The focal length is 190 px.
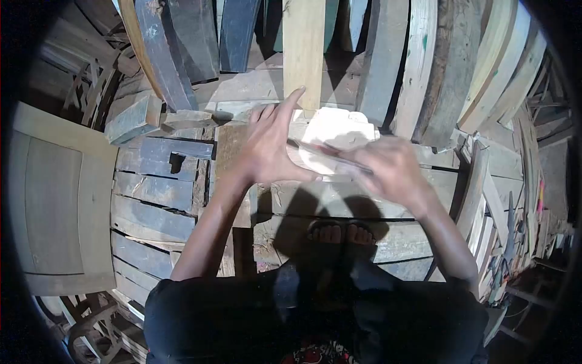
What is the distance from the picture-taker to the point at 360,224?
533 mm

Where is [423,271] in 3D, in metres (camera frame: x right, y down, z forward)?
(0.488, 0.343, 0.519)

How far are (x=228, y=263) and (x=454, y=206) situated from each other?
83.7cm

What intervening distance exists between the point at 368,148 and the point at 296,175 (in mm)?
129

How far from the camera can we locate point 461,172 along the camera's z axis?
1.763 ft

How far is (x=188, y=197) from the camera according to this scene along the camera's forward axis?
1.853ft

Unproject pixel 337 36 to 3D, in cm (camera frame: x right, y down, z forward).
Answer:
(16.5, -55.5, 54.7)

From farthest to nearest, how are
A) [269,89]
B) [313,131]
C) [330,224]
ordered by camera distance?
1. [269,89]
2. [330,224]
3. [313,131]

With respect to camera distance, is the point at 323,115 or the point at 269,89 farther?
the point at 269,89

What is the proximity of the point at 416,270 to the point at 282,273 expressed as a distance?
1.860 ft

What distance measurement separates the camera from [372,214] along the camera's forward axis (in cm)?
55.0

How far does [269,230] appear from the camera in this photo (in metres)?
0.54

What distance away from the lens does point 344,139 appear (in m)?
0.33

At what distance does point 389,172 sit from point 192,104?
0.62 meters

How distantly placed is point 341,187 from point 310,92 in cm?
30.1

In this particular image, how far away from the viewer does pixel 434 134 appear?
0.46 meters

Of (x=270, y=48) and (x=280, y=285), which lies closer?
(x=280, y=285)

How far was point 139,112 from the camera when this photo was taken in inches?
16.58

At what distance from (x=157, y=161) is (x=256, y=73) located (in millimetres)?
468

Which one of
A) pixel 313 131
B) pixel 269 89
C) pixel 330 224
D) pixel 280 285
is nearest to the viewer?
pixel 280 285

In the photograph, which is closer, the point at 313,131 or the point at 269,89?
the point at 313,131

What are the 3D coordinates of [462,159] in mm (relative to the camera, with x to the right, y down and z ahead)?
(702, -90, 542)

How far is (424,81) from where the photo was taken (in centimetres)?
37.3
